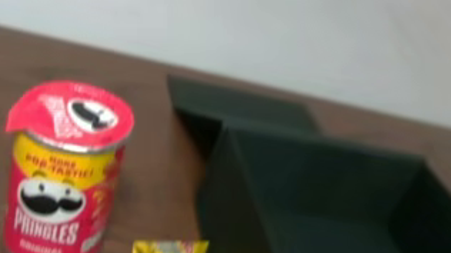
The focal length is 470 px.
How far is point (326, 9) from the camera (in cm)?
63.7
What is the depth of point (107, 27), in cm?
60.6
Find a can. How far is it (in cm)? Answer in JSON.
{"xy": [70, 122], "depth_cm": 26.4}
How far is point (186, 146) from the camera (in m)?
0.471
